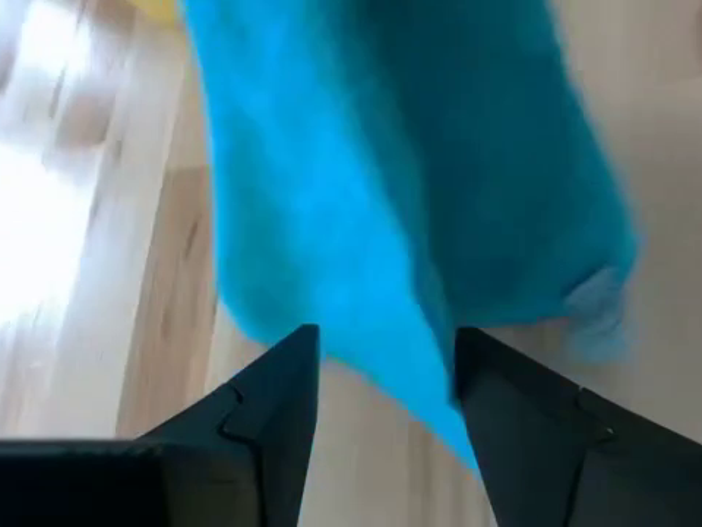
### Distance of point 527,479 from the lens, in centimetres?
I'd say 7.3 centimetres.

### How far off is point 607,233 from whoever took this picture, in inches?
Estimated at 6.8 inches.

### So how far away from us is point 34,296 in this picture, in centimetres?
24.0 centimetres or so.

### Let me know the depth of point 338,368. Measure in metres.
Depth: 0.189 metres.

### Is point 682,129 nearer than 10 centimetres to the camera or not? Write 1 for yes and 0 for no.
0

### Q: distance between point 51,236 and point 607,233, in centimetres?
Roughly 26.2 centimetres.

